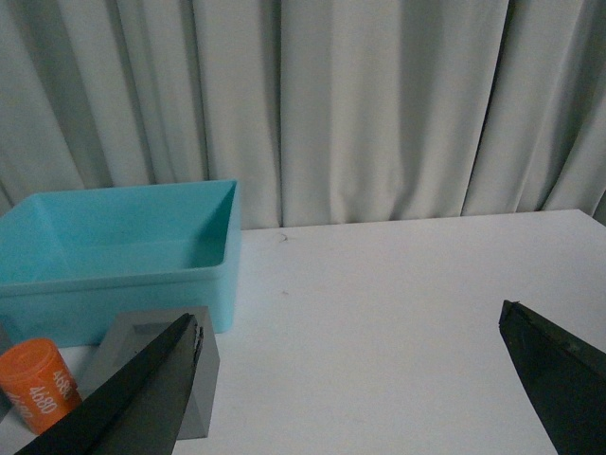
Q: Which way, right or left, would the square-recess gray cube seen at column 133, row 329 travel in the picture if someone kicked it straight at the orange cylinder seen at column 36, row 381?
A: left
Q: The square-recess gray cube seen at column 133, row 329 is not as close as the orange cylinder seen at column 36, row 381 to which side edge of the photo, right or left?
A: left
